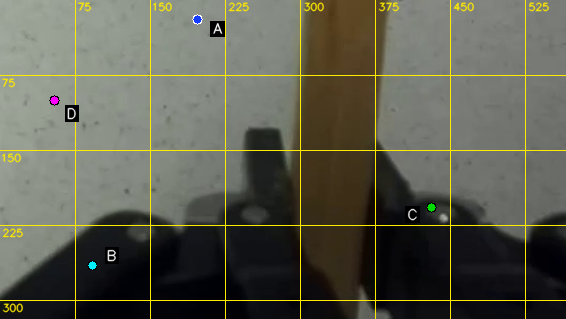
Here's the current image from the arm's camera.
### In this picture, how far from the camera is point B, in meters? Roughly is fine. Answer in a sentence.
I'd estimate 0.11 meters.

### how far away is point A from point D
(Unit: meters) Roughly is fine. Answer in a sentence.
I'd say 0.07 meters.

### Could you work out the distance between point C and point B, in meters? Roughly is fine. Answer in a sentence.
That's roughly 0.06 meters.

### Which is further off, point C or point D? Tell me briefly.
Probably point D.

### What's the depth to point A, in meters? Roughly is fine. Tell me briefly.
Roughly 0.32 meters from the viewpoint.

